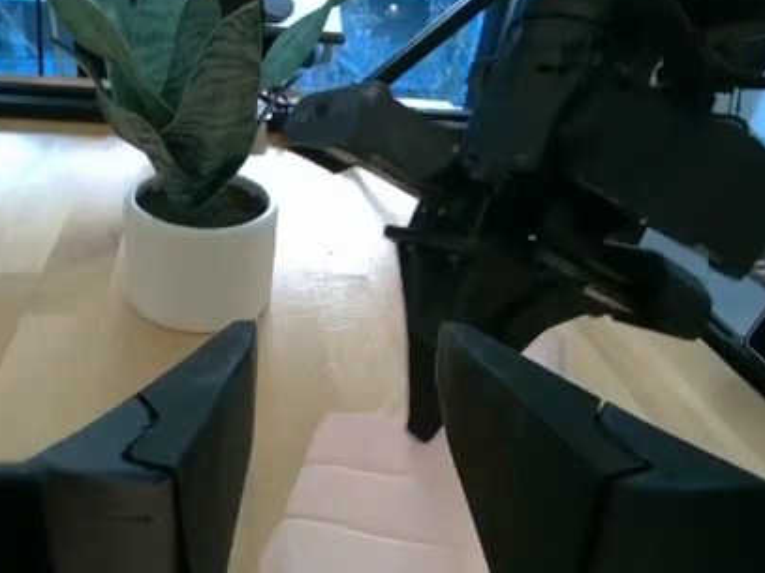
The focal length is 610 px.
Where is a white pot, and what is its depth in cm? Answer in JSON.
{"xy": [198, 269], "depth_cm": 36.6}
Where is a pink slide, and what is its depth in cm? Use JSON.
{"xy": [376, 517], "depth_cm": 28.5}
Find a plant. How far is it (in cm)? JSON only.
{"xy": [198, 64], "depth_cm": 28.0}
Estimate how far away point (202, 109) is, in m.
0.310
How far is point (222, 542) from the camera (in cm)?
7.9
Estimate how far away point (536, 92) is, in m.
0.218
